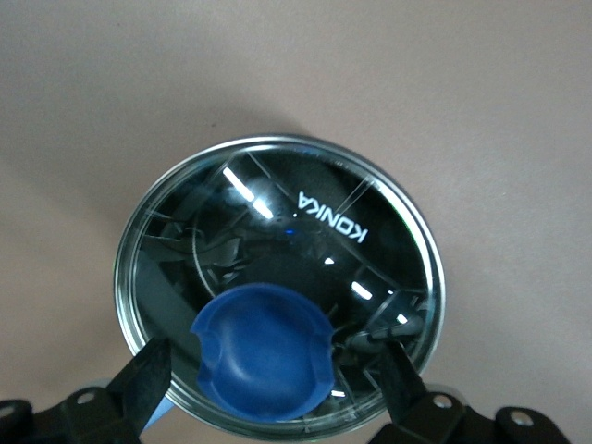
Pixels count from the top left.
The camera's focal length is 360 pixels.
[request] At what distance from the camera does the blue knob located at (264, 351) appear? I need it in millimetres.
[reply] It's about 148 mm away.
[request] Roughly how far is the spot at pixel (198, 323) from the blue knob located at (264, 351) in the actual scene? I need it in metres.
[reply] roughly 0.030 m
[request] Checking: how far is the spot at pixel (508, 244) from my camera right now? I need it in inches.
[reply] Close to 10.1 in.
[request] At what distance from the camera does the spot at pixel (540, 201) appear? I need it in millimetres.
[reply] Estimated at 248 mm.
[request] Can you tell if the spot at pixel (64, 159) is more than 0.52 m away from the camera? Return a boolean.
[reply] false
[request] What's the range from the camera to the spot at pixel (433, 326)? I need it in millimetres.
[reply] Looks like 175 mm.
